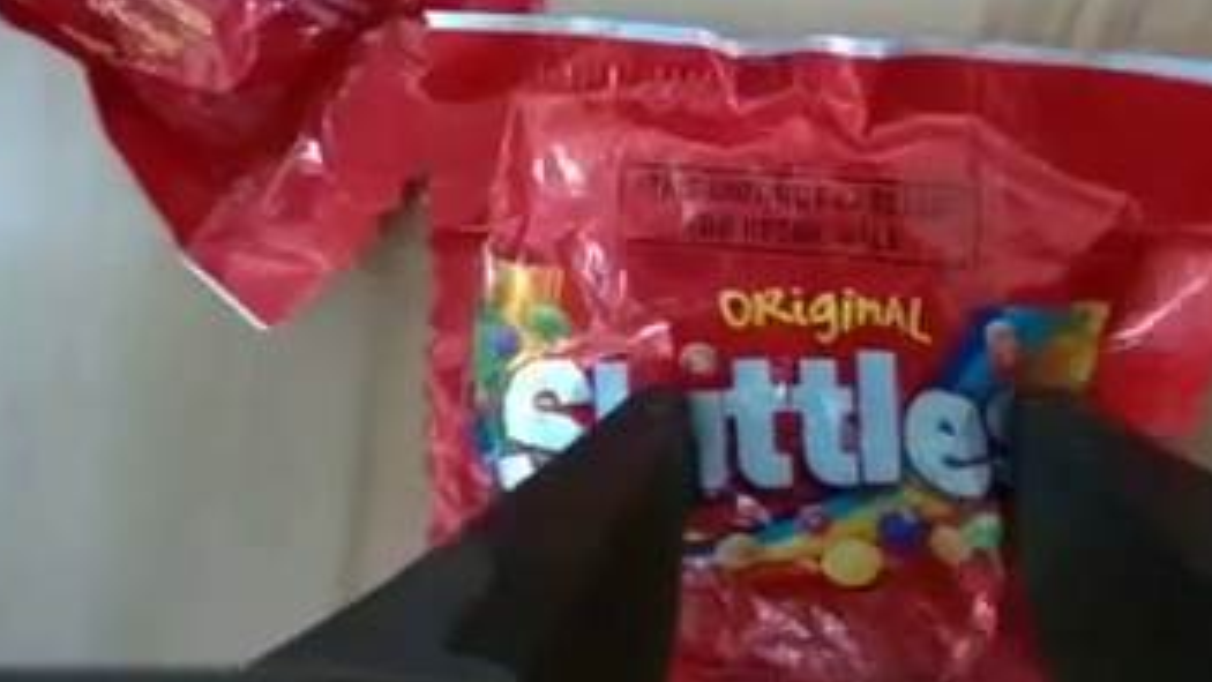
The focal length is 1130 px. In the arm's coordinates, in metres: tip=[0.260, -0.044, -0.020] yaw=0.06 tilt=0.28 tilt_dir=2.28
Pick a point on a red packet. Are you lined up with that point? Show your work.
Red packet: at (825, 410)
Going straight down, the gripper lands at: (850, 434)
Offset right in the image ≈ -0.001 m
Offset up in the image ≈ 0.007 m
Image right, in the arm's axes = (cos(yaw), sin(yaw)) = (cos(0.06), sin(0.06)) = (0.998, 0.060)
Image up, in the arm's axes = (-sin(yaw), cos(yaw)) = (-0.060, 0.998)
Move = offset right × image right + offset up × image up = -0.001 × (0.998, 0.060) + 0.007 × (-0.060, 0.998) = (-0.001, 0.007) m
New position = tip + move = (0.260, -0.044) + (-0.001, 0.007) = (0.259, -0.037) m
Length of the move = √((-0.001)² + 0.007²) = 0.007 m
Lined up (within 0.02 m)? 0.007 < 0.02, so yes
